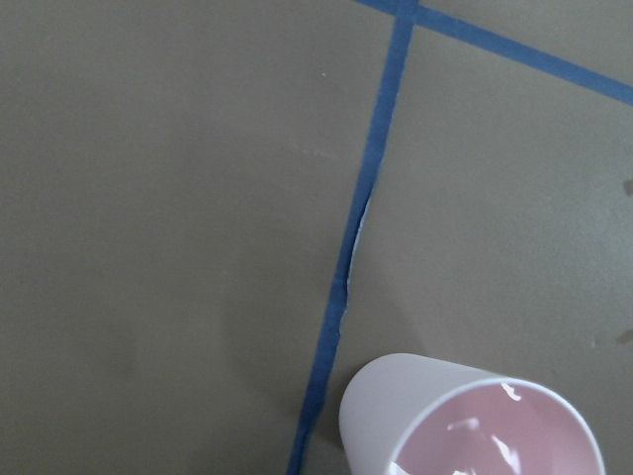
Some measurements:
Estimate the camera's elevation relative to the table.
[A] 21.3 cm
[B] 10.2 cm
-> [A] 21.3 cm
